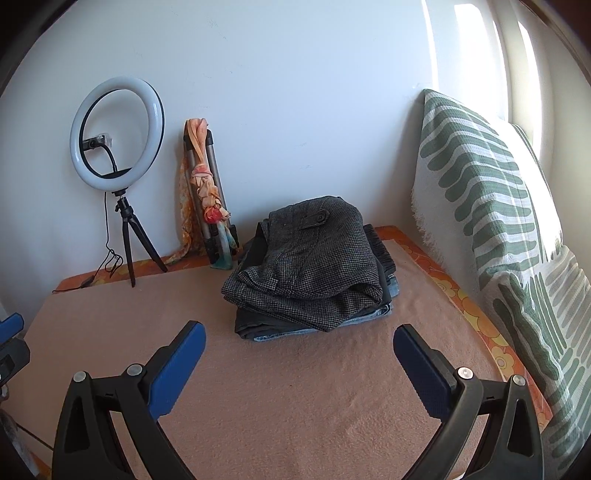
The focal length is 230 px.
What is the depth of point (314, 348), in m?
0.31
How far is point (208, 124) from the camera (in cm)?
41.1
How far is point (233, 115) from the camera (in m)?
0.41
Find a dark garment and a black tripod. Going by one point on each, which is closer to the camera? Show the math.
Dark garment: pixel (317, 276), depth ≈ 30.2 cm
Black tripod: pixel (124, 207), depth ≈ 38.6 cm
Compare the depths: 30.2 < 38.6
Answer: dark garment
